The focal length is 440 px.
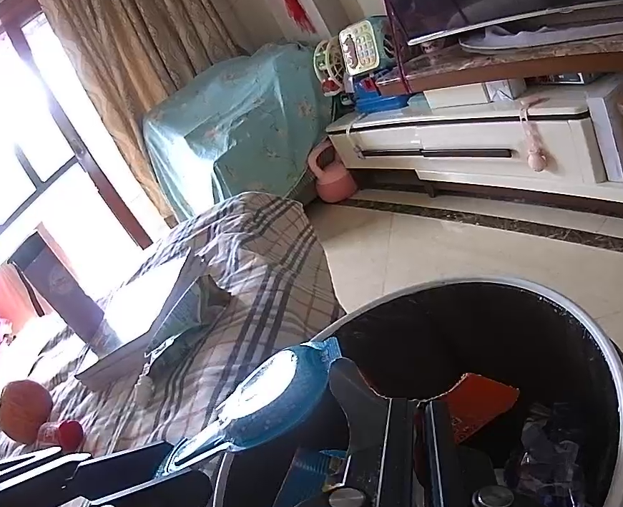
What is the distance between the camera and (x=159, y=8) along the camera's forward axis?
230.0 centimetres

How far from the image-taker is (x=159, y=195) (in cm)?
249.8

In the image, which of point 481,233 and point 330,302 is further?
point 481,233

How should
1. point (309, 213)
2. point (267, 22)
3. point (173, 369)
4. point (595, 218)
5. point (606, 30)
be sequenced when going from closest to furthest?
point (173, 369) < point (606, 30) < point (595, 218) < point (309, 213) < point (267, 22)

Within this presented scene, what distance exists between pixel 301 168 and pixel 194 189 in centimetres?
55.1

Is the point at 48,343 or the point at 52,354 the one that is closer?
the point at 52,354

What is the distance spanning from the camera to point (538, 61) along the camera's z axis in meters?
0.824

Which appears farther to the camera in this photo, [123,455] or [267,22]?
[267,22]

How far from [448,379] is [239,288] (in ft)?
0.822

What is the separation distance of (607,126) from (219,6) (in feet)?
8.141

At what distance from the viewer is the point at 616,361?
0.128 meters

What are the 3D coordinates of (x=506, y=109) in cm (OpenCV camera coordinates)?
(46.6, -37.1, 98.4)

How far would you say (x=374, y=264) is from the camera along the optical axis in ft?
4.406

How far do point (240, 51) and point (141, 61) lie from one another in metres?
0.637

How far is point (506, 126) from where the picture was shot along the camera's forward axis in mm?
1001

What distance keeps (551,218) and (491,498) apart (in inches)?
44.98

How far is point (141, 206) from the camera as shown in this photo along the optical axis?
8.566 feet

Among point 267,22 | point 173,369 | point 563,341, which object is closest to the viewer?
point 563,341

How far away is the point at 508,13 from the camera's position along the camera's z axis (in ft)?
3.290

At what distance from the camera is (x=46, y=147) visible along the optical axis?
345.0 centimetres

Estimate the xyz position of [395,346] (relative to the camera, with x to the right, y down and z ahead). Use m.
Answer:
(0.051, 0.056, 0.259)

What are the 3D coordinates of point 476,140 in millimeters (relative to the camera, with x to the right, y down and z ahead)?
(437, -318, 1122)

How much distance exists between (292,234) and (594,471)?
0.534 m
